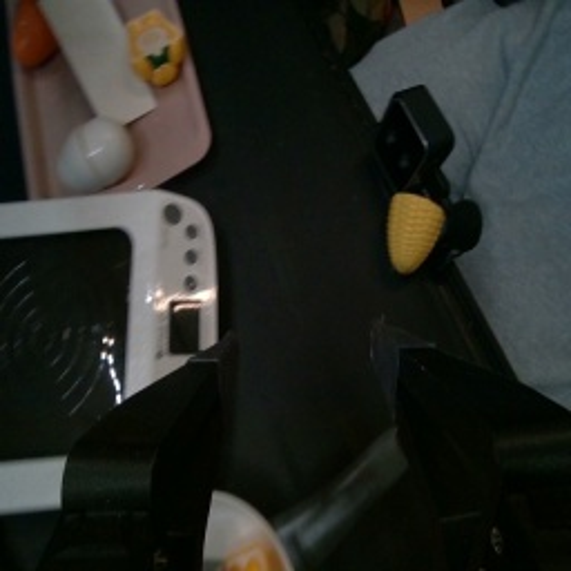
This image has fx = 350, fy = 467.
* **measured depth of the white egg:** 26.6cm
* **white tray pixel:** (68, 291)
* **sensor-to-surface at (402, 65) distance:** 48.8cm
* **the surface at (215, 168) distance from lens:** 29.2cm
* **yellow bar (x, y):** no yellow bar in view
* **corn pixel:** (418, 230)
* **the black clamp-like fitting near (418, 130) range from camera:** 24.1cm
